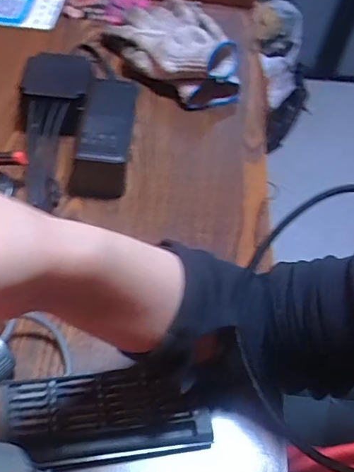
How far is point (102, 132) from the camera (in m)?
0.465
